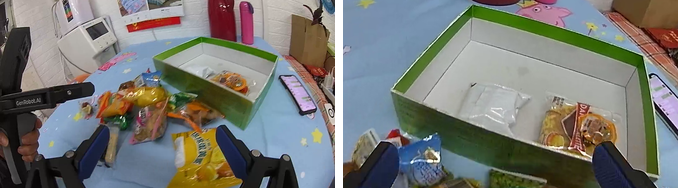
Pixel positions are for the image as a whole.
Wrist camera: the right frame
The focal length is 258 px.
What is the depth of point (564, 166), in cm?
22.1
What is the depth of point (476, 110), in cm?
27.9
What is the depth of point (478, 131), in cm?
22.8
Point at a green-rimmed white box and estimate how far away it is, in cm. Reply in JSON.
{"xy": [428, 60], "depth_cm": 30.7}
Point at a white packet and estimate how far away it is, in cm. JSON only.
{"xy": [495, 107], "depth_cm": 28.6}
